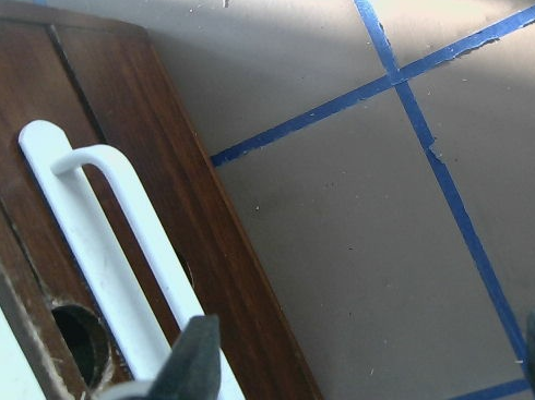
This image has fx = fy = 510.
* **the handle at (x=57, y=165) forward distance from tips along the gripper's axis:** 8 cm
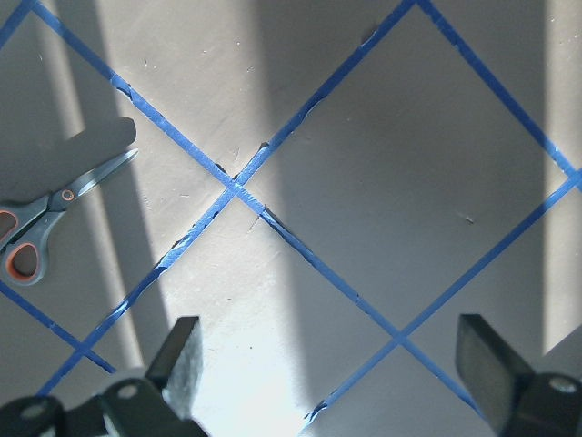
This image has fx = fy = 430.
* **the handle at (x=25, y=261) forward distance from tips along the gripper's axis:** 24 cm
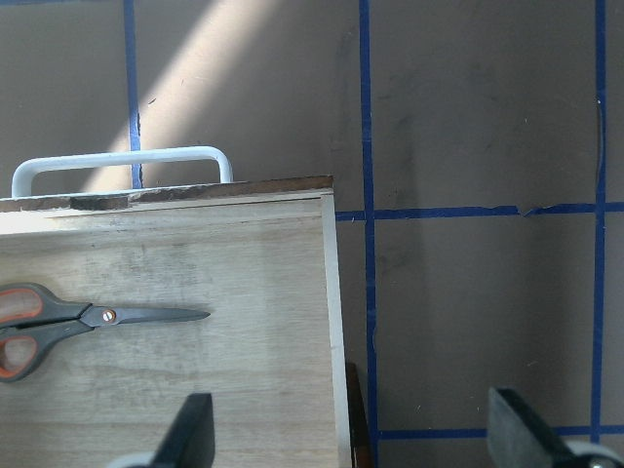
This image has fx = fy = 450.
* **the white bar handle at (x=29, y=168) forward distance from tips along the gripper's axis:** 18 cm
